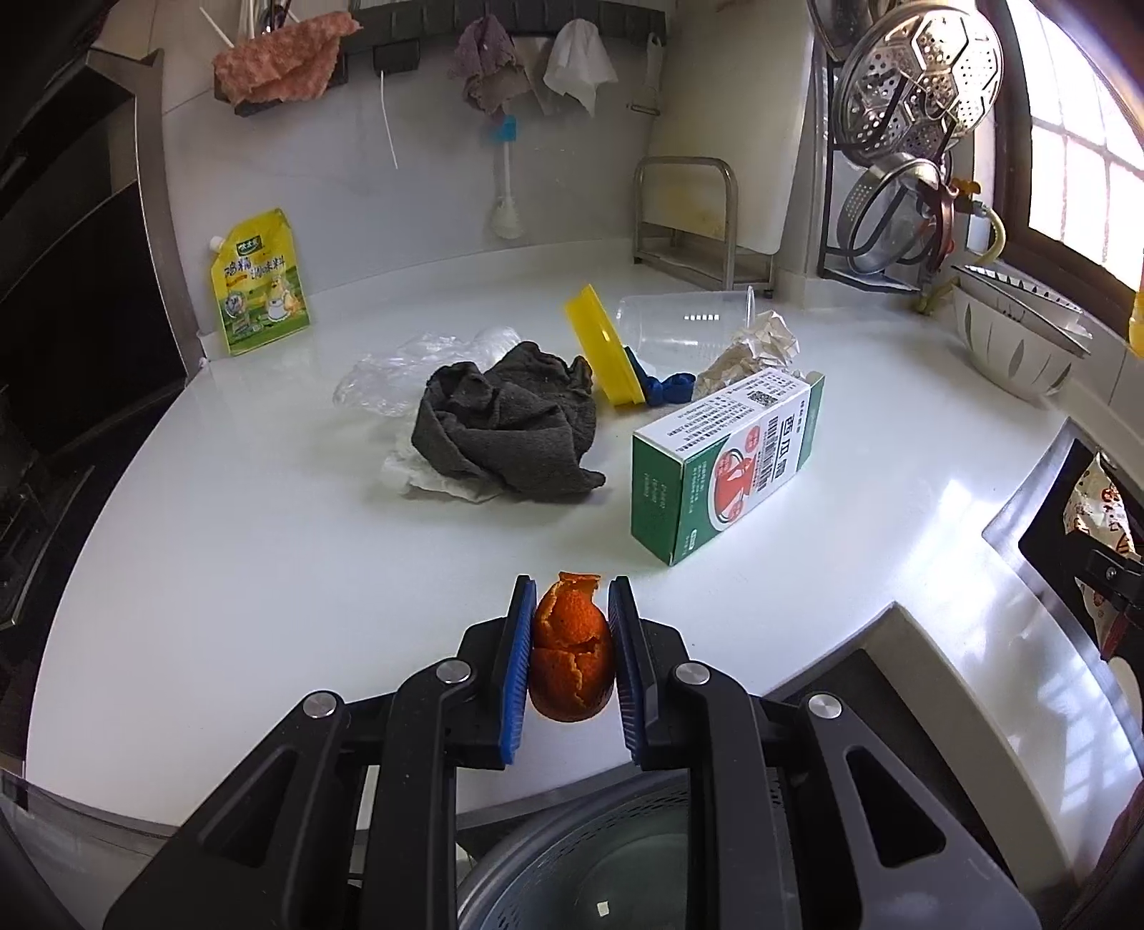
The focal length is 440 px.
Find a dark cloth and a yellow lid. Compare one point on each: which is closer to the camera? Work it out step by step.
Dark cloth: at (508, 423), depth ≈ 20.0 cm
Yellow lid: at (601, 344), depth ≈ 22.1 cm
Depths: 20.0 < 22.1
Answer: dark cloth
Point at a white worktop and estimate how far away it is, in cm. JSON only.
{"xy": [251, 587], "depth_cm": 16.3}
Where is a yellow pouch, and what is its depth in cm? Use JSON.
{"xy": [258, 287], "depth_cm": 42.1}
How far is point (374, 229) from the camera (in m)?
0.47
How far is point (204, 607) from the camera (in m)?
0.15
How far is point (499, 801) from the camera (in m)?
0.10
